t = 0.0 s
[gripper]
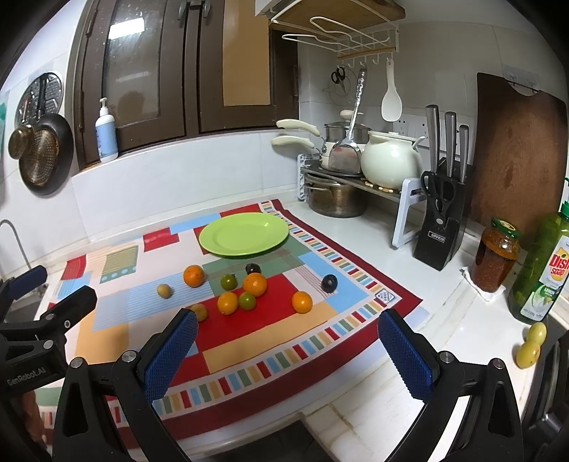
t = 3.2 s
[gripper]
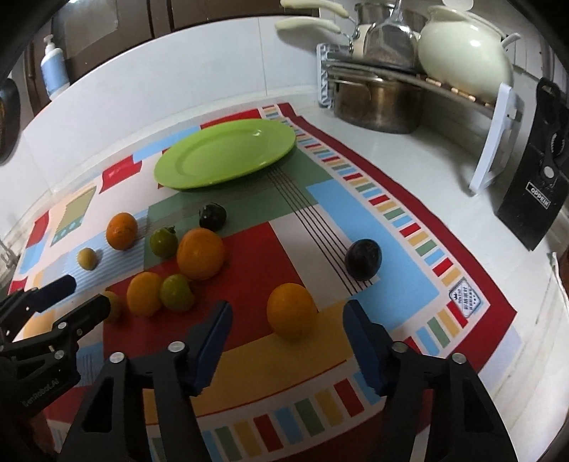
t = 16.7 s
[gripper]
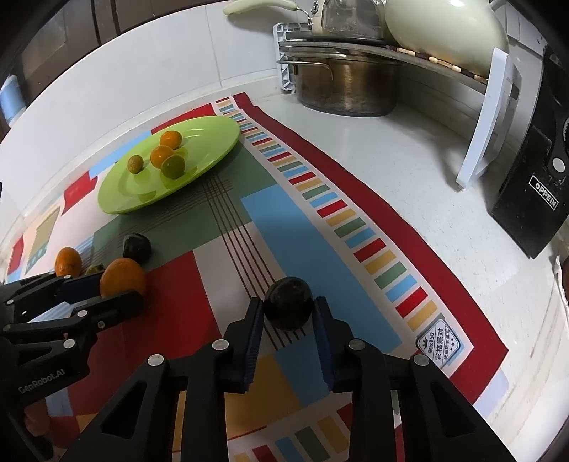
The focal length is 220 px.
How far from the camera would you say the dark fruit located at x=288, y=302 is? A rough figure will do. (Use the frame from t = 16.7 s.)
From the lens, the dark fruit located at x=288, y=302 is about 108 mm away.
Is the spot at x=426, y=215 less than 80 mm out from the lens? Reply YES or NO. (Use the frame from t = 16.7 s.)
NO.
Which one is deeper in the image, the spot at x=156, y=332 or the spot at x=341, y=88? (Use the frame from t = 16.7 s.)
Of the spot at x=341, y=88 and the spot at x=156, y=332, the camera is farther from the spot at x=341, y=88.
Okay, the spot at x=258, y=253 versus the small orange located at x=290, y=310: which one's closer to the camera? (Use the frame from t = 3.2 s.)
Between the spot at x=258, y=253 and the small orange located at x=290, y=310, the lens is nearest to the small orange located at x=290, y=310.
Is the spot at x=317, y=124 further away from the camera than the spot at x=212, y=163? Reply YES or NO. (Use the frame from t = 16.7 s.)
YES.
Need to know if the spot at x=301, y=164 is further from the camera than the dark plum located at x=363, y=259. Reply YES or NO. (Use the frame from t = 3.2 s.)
YES.
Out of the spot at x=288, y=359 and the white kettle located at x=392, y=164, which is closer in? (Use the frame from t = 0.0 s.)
In the comparison between the spot at x=288, y=359 and the white kettle located at x=392, y=164, the closer to the camera is the spot at x=288, y=359.
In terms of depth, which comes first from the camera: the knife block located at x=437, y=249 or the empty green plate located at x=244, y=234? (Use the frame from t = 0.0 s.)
Of the two, the knife block located at x=437, y=249 and the empty green plate located at x=244, y=234, the one nearest the camera is the knife block.
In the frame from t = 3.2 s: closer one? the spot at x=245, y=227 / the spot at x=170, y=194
The spot at x=245, y=227 and the spot at x=170, y=194 differ in depth, and the closer of them is the spot at x=245, y=227.
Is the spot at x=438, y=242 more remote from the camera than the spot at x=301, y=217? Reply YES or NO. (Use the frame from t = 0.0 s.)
NO.
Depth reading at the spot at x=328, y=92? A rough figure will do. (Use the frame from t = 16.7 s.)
The spot at x=328, y=92 appears at a camera distance of 272 mm.
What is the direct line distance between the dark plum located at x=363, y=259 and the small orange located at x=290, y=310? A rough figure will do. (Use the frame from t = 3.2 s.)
distance from the dark plum located at x=363, y=259 to the small orange located at x=290, y=310 is roughly 62 mm
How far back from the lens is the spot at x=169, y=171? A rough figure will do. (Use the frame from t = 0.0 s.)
From where the picture was taken, the spot at x=169, y=171 is about 509 mm away.
